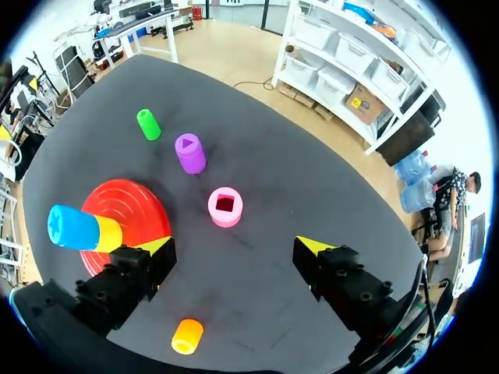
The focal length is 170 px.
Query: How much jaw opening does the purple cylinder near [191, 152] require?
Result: Roughly 3.3 centimeters.
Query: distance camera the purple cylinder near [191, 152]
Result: Roughly 18.5 centimeters.
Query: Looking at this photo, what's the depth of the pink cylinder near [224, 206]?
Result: Roughly 16.9 centimeters.
